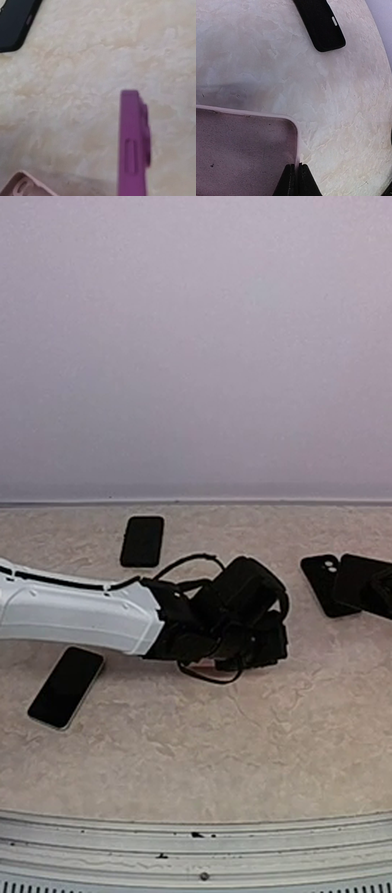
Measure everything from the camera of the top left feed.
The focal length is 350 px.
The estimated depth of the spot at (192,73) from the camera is 35.1 cm.
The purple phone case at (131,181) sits 9.4 cm from the camera.
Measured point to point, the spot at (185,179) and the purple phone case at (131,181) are 22.4 cm apart.
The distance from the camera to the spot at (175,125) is 33.2 cm.
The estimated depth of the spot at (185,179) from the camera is 30.1 cm.
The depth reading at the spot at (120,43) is 41.9 cm.
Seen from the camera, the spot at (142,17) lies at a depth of 42.3 cm.
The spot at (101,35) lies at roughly 44.0 cm from the camera.
